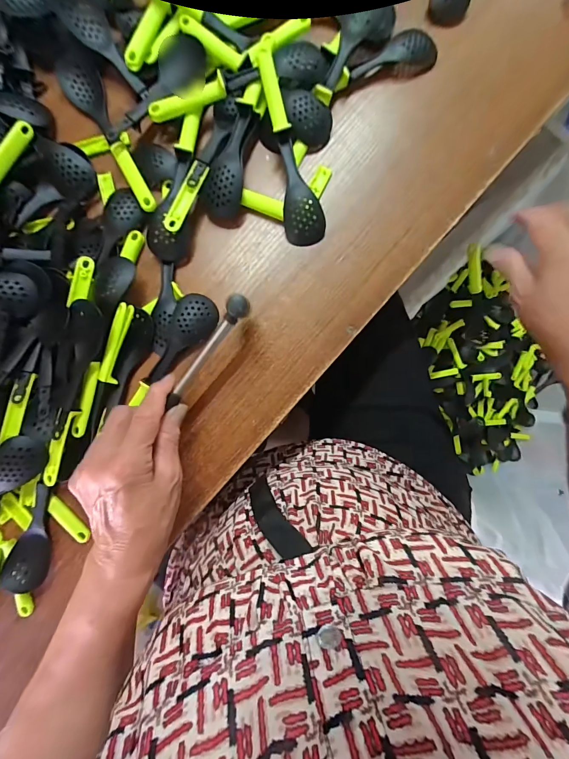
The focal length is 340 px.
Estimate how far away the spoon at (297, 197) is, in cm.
33.1
